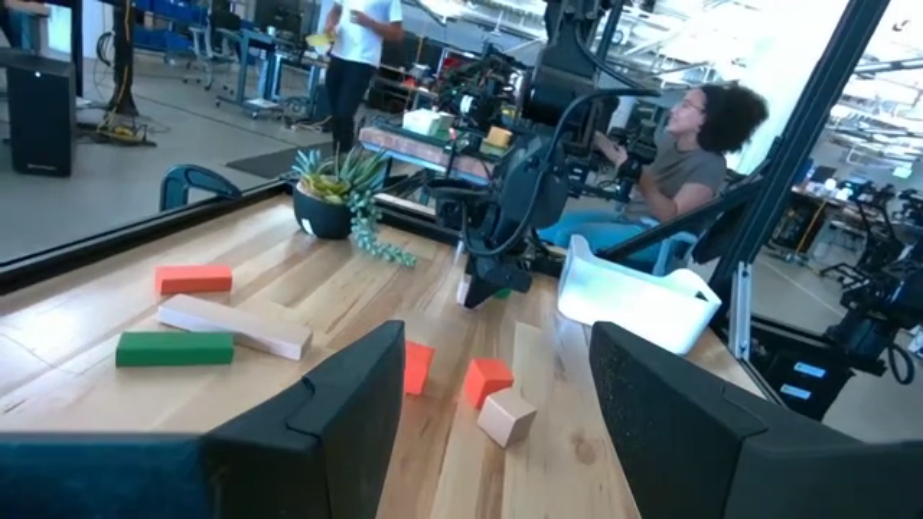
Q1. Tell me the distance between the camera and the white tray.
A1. ~0.599 metres

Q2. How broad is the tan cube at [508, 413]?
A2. ~0.045 metres

